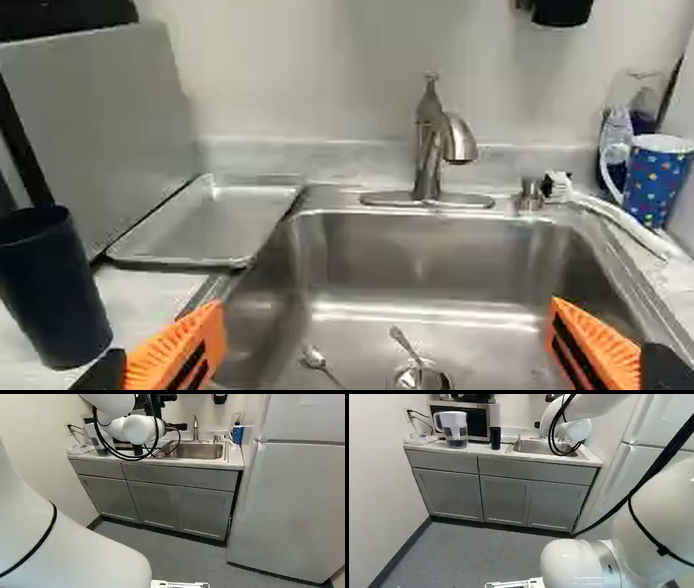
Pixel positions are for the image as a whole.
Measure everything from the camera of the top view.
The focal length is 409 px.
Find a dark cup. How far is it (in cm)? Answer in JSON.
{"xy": [45, 287], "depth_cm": 40.4}
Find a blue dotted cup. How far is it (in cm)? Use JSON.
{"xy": [654, 179], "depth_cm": 65.0}
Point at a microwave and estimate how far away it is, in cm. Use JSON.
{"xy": [84, 133], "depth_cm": 55.6}
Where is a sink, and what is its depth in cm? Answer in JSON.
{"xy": [470, 276], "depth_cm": 79.0}
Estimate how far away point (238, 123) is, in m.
0.872
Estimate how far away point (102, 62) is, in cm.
58.1
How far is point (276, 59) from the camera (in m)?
0.801
